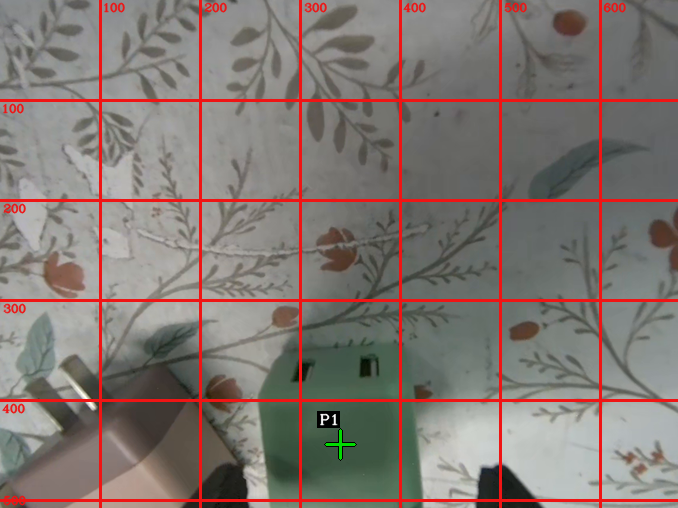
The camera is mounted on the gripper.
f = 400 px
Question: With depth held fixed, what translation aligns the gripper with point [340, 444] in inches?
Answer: left 0.3 in and up 0.2 in

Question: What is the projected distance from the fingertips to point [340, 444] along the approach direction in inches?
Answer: 0.3 in

